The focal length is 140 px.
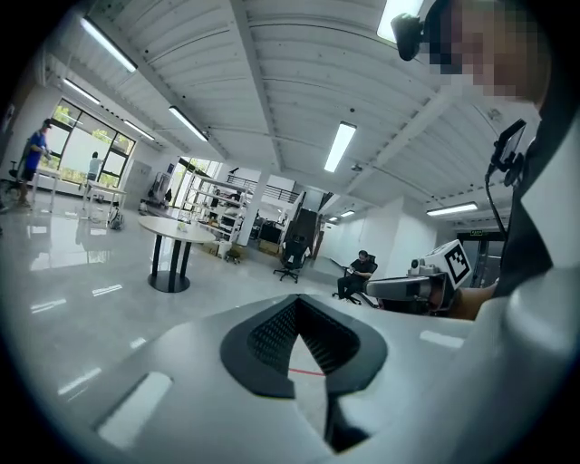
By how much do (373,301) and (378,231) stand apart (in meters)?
2.007

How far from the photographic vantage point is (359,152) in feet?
7.425

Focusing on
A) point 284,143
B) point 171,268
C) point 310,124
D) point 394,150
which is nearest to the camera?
point 171,268

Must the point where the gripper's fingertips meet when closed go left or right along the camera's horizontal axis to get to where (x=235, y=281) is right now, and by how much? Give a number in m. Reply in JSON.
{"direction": "left", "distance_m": 1.089}

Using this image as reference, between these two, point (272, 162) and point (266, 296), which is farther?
point (272, 162)

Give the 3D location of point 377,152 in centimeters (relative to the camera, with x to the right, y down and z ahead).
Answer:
(148.3, -138.6, 204.6)

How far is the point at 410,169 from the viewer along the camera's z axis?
205.3 centimetres

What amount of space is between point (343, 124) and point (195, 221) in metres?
4.249

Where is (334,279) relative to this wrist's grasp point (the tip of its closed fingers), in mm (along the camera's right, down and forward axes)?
(1212, 1446, 3812)

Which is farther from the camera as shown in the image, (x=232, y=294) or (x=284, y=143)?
(x=284, y=143)

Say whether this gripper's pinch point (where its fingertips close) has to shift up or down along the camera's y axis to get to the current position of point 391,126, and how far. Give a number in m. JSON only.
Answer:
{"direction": "up", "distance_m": 1.506}

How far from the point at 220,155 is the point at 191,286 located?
12.948ft

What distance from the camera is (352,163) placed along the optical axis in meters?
2.731

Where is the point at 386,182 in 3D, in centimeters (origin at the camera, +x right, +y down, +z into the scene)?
(218.9, -113.1, 281.6)

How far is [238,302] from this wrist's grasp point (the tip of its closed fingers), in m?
2.060

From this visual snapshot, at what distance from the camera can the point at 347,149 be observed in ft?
7.608

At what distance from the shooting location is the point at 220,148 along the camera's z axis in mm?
3588

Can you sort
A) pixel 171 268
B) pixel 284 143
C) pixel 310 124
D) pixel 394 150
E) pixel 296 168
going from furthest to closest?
pixel 296 168
pixel 284 143
pixel 310 124
pixel 394 150
pixel 171 268

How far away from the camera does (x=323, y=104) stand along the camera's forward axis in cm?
150.9

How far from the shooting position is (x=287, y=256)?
317.8 centimetres

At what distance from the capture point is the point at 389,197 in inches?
133.60

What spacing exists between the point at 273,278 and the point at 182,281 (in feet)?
6.306

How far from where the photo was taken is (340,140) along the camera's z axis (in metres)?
1.627

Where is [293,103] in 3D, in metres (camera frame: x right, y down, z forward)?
(-0.019, -1.897, 1.626)

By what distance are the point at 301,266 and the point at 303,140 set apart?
2.848m

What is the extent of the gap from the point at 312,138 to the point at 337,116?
761 millimetres

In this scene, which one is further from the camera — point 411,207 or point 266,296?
point 411,207
